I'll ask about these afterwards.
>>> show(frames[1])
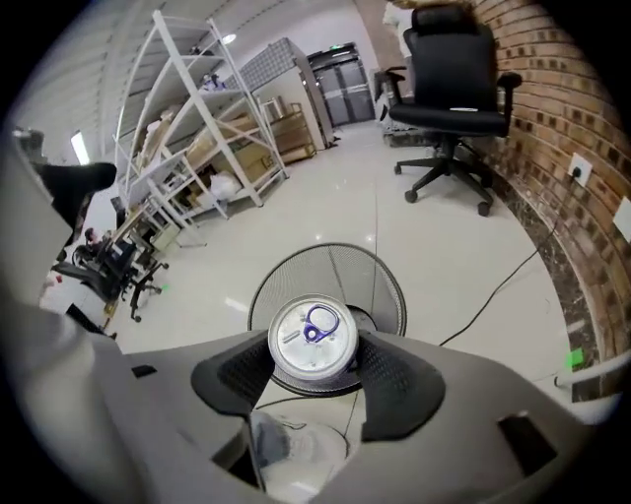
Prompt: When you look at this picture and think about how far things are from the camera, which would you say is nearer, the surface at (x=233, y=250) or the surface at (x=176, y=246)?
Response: the surface at (x=233, y=250)

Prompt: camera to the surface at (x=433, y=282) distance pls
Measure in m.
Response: roughly 0.415 meters

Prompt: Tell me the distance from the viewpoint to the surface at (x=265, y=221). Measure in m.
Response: roughly 1.007 meters

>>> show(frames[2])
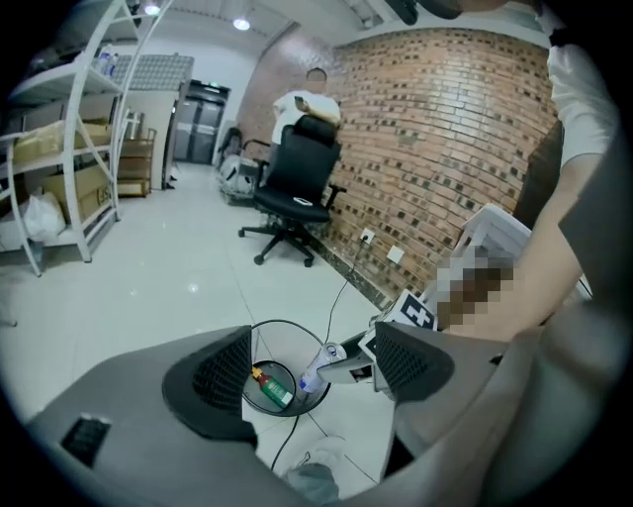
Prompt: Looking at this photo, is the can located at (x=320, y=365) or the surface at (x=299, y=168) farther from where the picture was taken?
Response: the surface at (x=299, y=168)

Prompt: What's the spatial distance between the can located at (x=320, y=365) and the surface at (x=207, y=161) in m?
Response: roughly 6.637 meters

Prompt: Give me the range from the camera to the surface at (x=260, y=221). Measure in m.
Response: roughly 1.633 meters

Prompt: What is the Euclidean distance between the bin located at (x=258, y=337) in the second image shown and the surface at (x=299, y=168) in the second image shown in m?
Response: roughly 1.204 meters

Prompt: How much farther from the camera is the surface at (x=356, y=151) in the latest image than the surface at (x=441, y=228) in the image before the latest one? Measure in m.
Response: 0.543 meters

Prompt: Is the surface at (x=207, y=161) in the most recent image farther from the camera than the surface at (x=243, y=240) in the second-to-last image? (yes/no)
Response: yes

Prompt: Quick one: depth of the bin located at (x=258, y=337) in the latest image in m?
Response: roughly 0.574 meters

